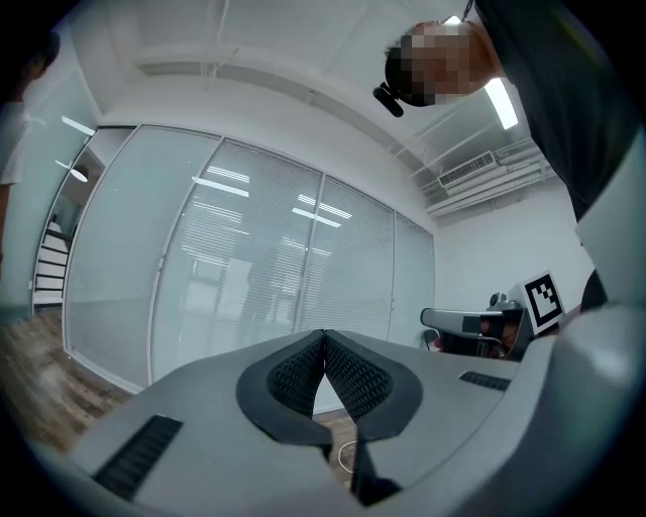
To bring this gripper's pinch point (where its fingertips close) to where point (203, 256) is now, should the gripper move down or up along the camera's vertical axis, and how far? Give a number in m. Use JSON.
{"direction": "up", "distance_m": 0.060}

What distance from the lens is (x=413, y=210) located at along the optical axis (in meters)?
2.099

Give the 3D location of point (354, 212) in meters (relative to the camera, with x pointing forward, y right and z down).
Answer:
(1.541, 0.341, -0.477)

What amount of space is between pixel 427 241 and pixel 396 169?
1275mm

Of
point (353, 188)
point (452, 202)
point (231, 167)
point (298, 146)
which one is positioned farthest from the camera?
point (452, 202)

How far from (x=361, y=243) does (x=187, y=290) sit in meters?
1.526

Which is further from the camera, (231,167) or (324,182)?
(324,182)

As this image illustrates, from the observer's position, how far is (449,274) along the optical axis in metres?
2.010

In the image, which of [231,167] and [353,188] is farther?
[353,188]

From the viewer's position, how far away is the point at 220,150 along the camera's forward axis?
1.010 metres

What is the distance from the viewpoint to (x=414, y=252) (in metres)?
1.926

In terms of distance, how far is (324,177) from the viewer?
1.434 m

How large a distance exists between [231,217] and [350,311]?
4.150 ft

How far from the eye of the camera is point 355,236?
58.83 inches

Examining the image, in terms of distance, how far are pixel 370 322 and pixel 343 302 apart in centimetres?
40.1

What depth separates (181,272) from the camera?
0.807 m

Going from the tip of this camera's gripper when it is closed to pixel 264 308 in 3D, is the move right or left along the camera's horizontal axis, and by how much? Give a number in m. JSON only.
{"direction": "left", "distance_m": 0.424}

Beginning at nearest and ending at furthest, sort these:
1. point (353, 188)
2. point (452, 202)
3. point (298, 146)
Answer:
point (298, 146)
point (353, 188)
point (452, 202)

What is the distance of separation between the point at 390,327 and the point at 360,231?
43.76 inches

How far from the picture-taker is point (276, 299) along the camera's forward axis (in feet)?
3.560

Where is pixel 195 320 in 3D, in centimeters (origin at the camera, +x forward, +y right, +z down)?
(80.8, -85.3, 42.2)

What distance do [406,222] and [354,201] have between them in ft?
2.997

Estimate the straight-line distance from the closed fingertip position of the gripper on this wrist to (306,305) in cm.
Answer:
112.0

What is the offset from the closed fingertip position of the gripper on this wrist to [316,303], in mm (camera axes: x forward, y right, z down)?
(1102, -55, 318)

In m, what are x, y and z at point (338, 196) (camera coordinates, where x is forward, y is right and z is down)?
(1.485, 0.167, -0.629)

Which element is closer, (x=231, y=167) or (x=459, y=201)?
(x=231, y=167)

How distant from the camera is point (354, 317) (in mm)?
1350
